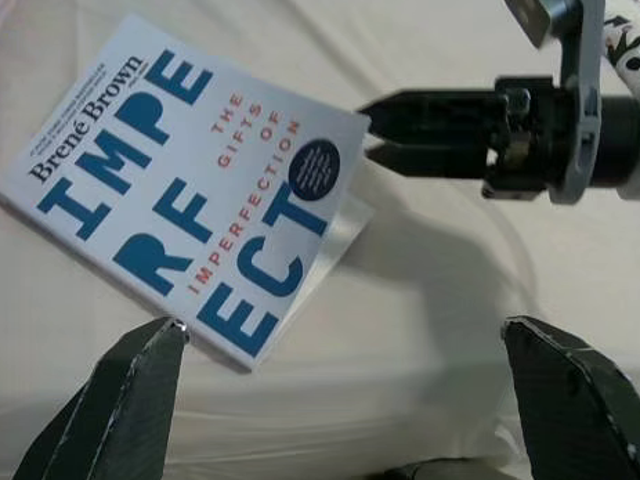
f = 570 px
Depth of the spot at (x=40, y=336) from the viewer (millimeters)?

Approx. 283 mm.

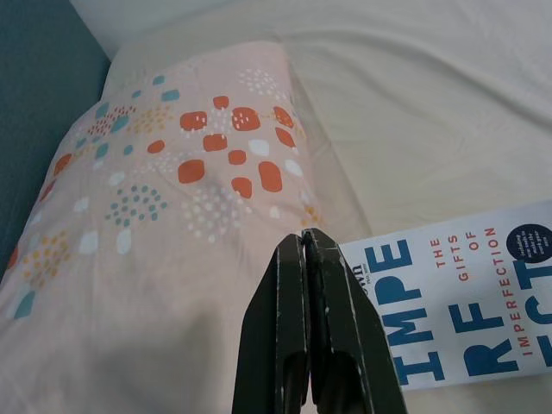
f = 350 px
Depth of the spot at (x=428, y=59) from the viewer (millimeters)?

Approx. 535 mm.

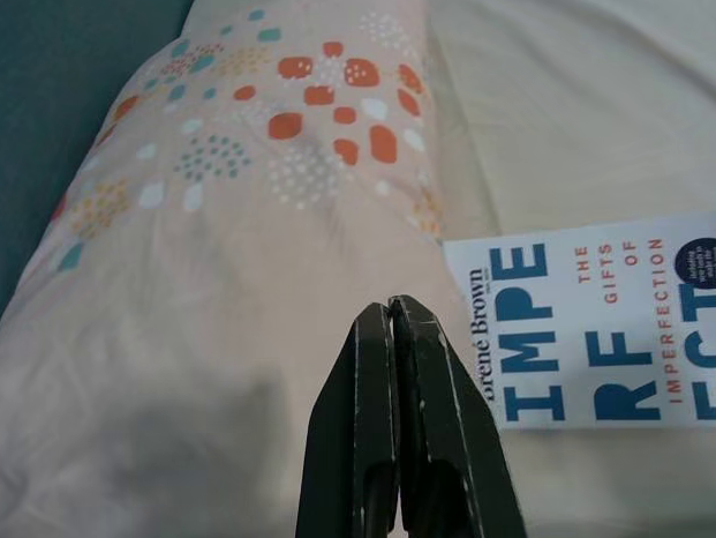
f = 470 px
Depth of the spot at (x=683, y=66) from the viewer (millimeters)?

Approx. 476 mm.

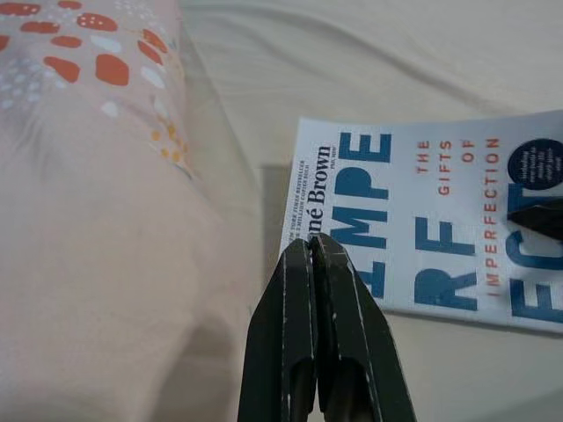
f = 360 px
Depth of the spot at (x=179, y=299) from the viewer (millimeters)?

Approx. 156 mm.

